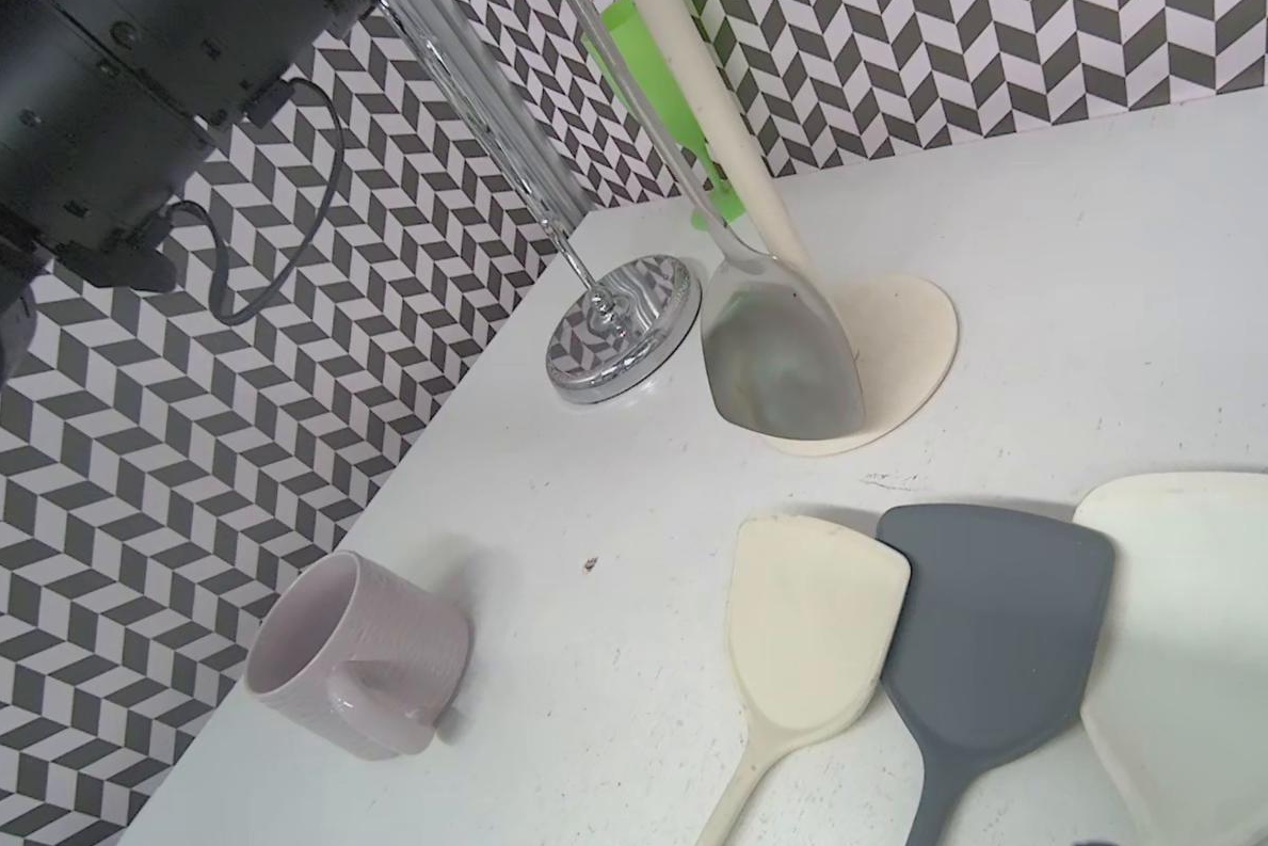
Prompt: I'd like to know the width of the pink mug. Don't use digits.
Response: thirteen centimetres

